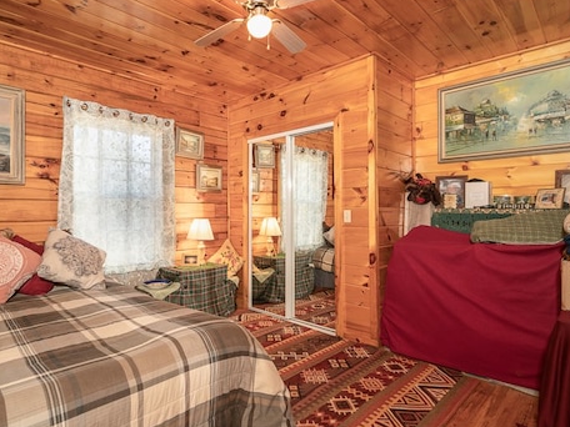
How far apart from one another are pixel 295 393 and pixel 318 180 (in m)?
1.91

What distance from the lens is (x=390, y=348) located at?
9.59 feet

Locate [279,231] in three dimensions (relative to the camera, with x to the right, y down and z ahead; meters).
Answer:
(-0.08, 0.19, 3.70)

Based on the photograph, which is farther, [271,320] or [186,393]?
[271,320]

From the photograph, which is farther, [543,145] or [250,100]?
[250,100]

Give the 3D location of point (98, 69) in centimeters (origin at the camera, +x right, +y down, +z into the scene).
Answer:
(-172, -133, 293)

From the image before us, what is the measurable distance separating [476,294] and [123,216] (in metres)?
2.91

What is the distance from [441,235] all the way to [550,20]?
164 cm

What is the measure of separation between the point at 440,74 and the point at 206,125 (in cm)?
242

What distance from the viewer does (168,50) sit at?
105 inches

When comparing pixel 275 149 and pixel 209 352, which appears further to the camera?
pixel 275 149

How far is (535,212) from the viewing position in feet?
8.19

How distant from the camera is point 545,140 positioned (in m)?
2.88

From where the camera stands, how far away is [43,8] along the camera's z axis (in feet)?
6.58

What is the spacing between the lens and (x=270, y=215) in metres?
3.78

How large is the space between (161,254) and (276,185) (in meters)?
1.39

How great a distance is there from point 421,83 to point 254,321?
2.89m

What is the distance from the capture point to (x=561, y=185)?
2.80m

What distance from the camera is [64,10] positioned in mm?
2047

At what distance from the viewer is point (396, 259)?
288 cm

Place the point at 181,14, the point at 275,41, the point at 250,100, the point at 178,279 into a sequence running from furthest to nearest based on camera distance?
1. the point at 250,100
2. the point at 178,279
3. the point at 275,41
4. the point at 181,14

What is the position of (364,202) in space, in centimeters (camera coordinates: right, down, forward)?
(66, -10, 303)

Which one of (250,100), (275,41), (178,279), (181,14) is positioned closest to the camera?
(181,14)
